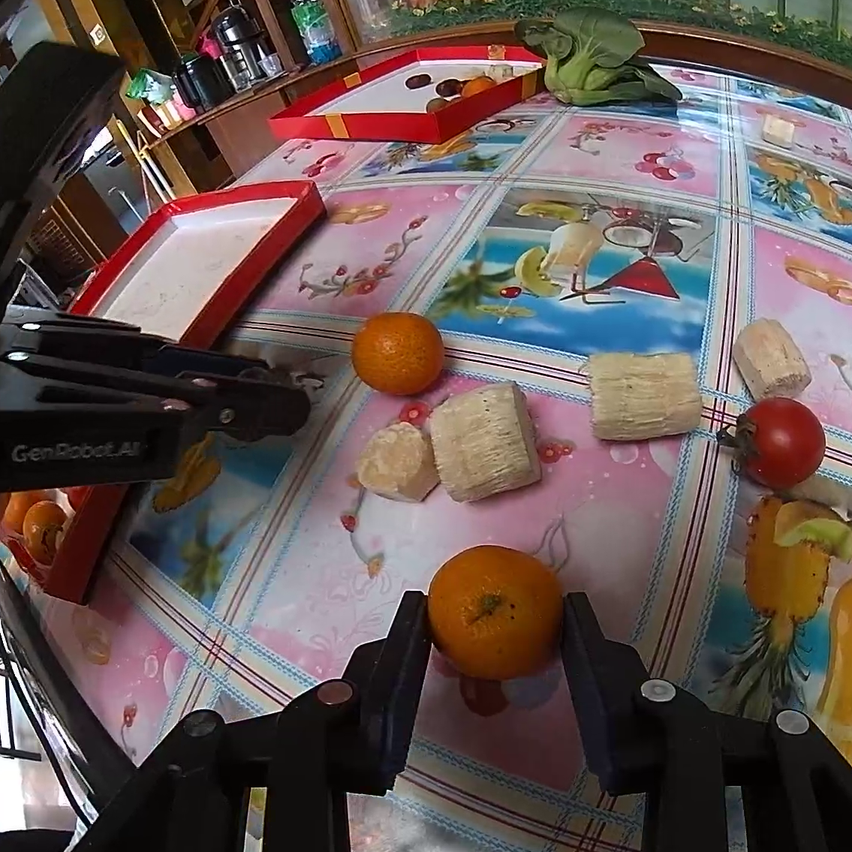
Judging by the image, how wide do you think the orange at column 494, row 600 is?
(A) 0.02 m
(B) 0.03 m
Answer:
B
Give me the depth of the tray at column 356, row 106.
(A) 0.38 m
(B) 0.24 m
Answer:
A
